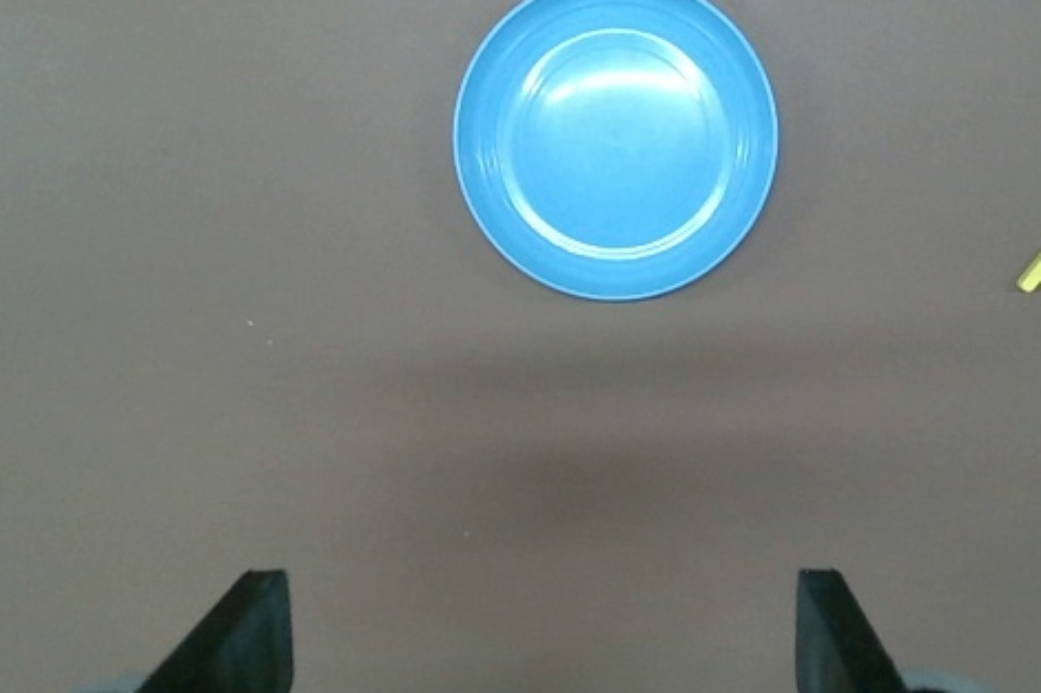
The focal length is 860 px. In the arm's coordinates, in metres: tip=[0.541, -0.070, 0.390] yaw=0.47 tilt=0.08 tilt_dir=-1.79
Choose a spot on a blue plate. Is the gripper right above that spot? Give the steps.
Blue plate: at (616, 109)
Going straight down, the gripper lands at: (614, 273)
Gap right in the picture ~ 0.002 m
Gap up in the picture ~ 0.102 m
Picture right, in the arm's axes = (cos(yaw), sin(yaw)) = (cos(0.47), sin(0.47)) = (0.892, 0.453)
Picture up, in the arm's axes = (-sin(yaw), cos(yaw)) = (-0.453, 0.892)
Move = gap right * picture right + gap up * picture up = 0.002 * (0.892, 0.453) + 0.102 * (-0.453, 0.892) = (-0.044, 0.092) m
New position = tip + move = (0.541, -0.070) + (-0.044, 0.092) = (0.497, 0.022) m
Distance to move = sqrt((-0.044)**2 + 0.092**2) = 0.102 m
Lined up (within 0.02 m)? 0.102 >= 0.02, so no
